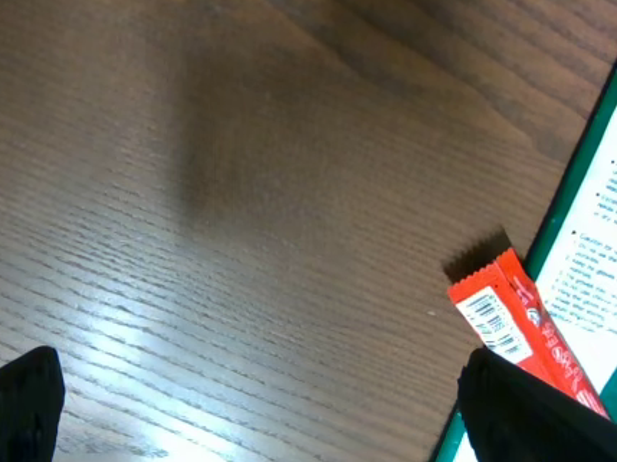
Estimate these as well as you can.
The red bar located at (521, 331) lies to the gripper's right.
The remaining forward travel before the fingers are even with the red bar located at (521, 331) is 7.8 cm.
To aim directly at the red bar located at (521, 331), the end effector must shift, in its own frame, down.
